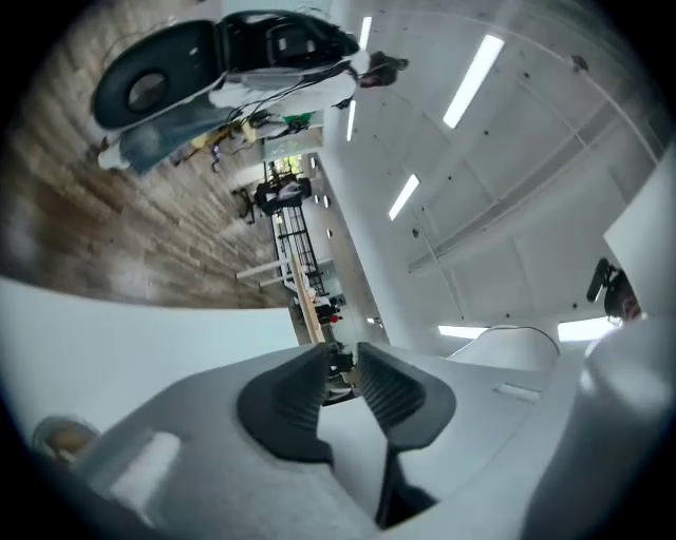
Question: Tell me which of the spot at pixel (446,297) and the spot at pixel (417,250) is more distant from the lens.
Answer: the spot at pixel (417,250)

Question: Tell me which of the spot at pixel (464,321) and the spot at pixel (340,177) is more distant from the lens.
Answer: the spot at pixel (340,177)

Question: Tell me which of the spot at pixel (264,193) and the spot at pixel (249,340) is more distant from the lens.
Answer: the spot at pixel (264,193)

